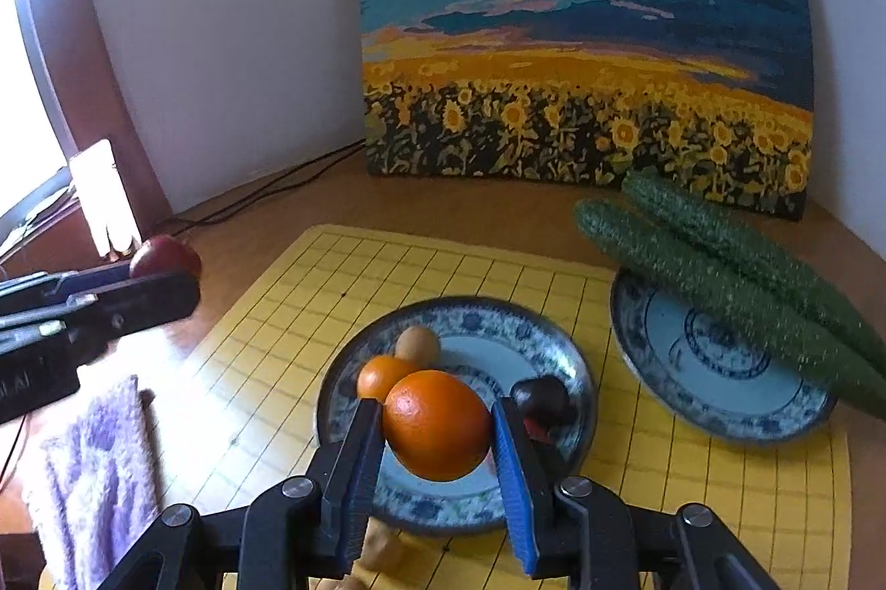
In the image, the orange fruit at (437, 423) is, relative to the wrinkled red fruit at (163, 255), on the right.
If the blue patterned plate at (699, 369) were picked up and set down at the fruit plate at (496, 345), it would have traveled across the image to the left.
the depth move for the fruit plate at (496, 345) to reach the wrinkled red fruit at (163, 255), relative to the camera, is closer
